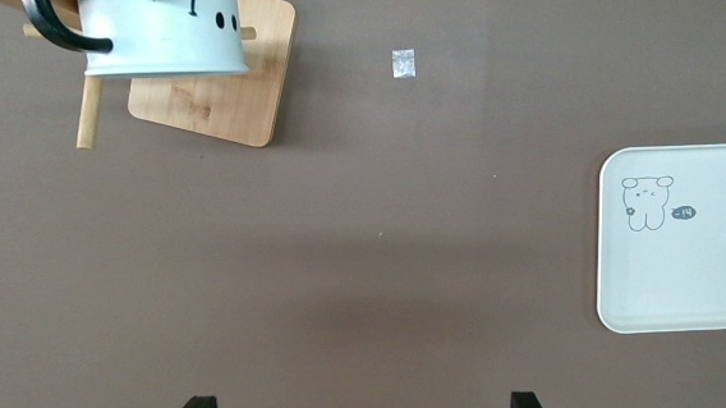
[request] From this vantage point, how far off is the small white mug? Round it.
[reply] I'd estimate 25 cm.
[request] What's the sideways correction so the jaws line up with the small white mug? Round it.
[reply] About 11 cm left, I think.
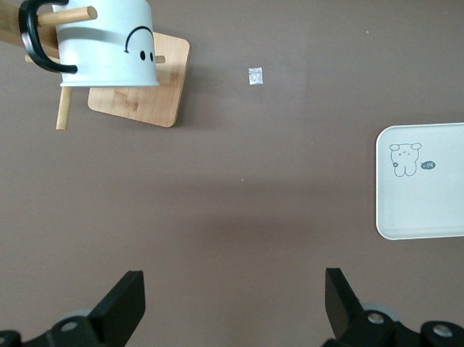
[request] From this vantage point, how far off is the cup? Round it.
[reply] I'd estimate 26 cm.
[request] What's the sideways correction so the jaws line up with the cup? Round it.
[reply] About 12 cm left, I think.
